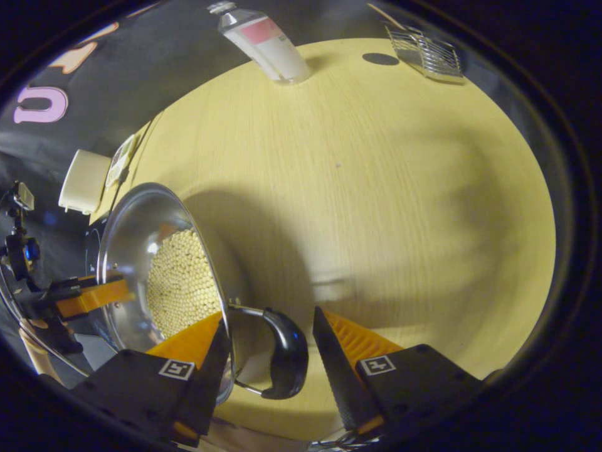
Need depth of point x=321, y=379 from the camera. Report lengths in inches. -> 5.3 inches
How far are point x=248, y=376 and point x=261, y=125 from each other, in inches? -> 12.7 inches
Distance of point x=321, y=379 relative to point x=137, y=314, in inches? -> 11.3 inches
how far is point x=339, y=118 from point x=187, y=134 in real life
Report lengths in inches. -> 10.1 inches
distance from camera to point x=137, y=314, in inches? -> 8.2 inches
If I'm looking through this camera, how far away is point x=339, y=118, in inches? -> 7.1 inches
